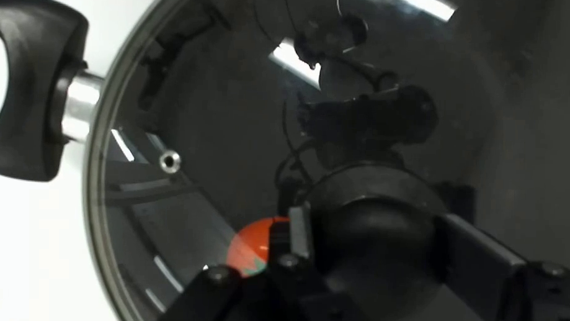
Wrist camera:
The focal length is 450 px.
Input: Camera distance of the dark lid knob at column 371, row 224, in inches? Number only.
Output: 6.0
Input: How far off is the dark lid knob at column 371, row 224 from point column 53, row 117, in inches? Number only.
Output: 5.7
Input: How long would a straight line from point column 201, row 283 to point column 54, row 298 be, in inches? Number only.
Output: 11.3
Input: How far away from the viewer does point column 53, row 117 sit, in inches? Number only.
Output: 7.9
Input: As seen in the photo, which lies farther from the camera: point column 201, row 283 or point column 366, row 298?
Output: point column 366, row 298
Input: how far away is point column 22, row 278 from the camera in this shot
(Unit: inches) Number only.
Output: 13.5
Input: Taking 20 in as the threshold, is point column 6, row 235 beyond it from the camera? Write 1 for yes and 0 for no.
Output: 0
Input: I need to know: is point column 293, row 267 nearer the camera than point column 54, row 298 is? Write 1 for yes and 0 for no.
Output: 1
